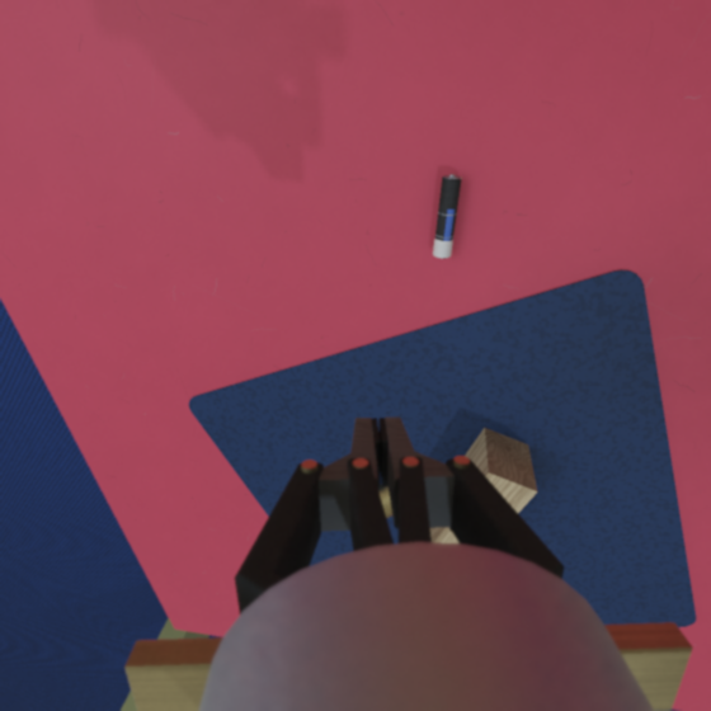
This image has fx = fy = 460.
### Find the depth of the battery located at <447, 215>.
The depth is 25.2 cm.

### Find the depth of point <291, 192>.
The depth is 27.1 cm.

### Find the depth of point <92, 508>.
The depth is 177.9 cm.

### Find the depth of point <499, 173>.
The depth is 24.6 cm.

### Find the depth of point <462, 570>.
The depth is 6.6 cm.

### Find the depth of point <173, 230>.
The depth is 29.9 cm.

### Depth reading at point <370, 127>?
Close to 24.5 cm.

